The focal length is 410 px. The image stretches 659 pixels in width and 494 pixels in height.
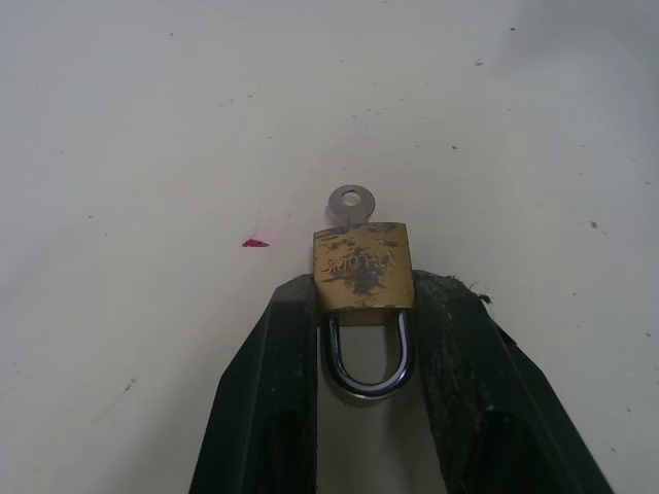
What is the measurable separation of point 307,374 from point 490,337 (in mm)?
31

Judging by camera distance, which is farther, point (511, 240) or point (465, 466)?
point (511, 240)

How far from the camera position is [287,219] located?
117 mm

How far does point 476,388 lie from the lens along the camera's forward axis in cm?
6.2

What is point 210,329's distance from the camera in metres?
0.102

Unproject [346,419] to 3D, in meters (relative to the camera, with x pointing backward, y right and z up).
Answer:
(-0.092, 0.004, -0.039)

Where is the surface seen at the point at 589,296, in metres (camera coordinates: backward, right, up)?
(-0.104, 0.068, -0.013)

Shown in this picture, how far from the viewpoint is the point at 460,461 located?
0.067 m

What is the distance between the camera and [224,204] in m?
0.120

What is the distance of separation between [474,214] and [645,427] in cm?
6.4

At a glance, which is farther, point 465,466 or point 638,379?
point 638,379

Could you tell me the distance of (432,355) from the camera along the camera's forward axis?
79mm

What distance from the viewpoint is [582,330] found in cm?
10.0

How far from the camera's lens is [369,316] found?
0.093 m

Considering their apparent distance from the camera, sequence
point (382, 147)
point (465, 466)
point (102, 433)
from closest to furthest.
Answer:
point (465, 466), point (102, 433), point (382, 147)

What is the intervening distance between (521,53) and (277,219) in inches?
4.67

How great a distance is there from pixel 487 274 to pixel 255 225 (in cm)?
6.5

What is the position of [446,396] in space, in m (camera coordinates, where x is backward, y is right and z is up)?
(-0.072, 0.021, -0.027)

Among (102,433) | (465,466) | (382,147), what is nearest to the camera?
(465,466)

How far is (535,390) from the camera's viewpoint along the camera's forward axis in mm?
63

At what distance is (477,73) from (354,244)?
9.6 centimetres

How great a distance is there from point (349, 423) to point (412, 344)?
2.3 cm

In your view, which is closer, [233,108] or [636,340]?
[636,340]
